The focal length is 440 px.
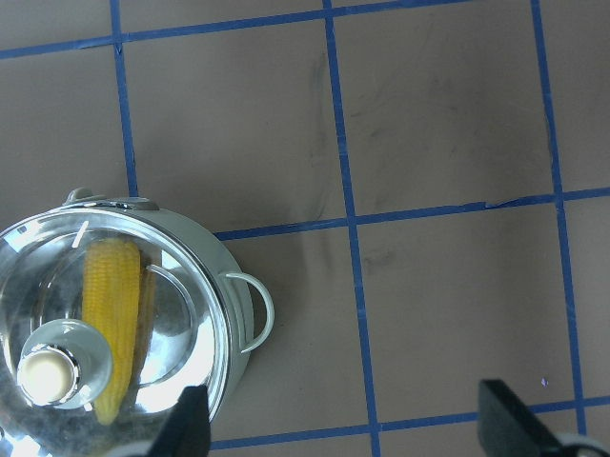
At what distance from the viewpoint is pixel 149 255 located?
44.1 cm

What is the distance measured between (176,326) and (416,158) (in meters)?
0.32

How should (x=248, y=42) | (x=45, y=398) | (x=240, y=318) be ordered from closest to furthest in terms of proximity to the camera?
(x=45, y=398) → (x=240, y=318) → (x=248, y=42)

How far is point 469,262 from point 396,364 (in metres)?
0.14

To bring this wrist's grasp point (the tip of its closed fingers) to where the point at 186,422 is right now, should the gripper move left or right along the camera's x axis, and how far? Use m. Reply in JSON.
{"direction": "left", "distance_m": 0.045}

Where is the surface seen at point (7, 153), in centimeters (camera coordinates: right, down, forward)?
(-34.9, -8.3, 50.3)

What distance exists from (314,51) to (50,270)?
0.36 m

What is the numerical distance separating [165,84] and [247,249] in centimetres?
21.1

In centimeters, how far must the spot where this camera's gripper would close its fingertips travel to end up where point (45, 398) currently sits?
25.6

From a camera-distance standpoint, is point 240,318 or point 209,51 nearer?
point 240,318

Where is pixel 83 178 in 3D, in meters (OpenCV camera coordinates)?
(-0.260, -0.054, 0.503)

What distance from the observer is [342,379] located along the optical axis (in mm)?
504

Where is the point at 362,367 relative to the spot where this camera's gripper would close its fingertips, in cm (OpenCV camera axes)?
(4.9, 10.3, 34.5)

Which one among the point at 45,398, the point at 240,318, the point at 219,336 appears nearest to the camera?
the point at 45,398

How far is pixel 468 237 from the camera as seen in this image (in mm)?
502

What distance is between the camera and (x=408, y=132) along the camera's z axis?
0.50 meters

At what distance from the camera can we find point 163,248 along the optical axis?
37.6 cm

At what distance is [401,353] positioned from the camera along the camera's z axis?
1.652 ft

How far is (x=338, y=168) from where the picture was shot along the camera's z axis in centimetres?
50.2

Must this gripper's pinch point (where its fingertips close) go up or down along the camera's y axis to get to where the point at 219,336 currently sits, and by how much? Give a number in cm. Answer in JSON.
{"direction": "down", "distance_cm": 3.3}

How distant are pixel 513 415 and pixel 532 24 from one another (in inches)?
20.12

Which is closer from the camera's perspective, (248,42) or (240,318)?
(240,318)

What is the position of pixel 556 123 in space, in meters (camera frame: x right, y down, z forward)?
(0.279, -0.117, 0.500)

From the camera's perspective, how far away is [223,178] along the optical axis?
50.3 cm

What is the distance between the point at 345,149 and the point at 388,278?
15.6 cm

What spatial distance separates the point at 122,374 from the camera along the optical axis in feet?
1.37

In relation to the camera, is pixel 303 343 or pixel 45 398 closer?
pixel 45 398
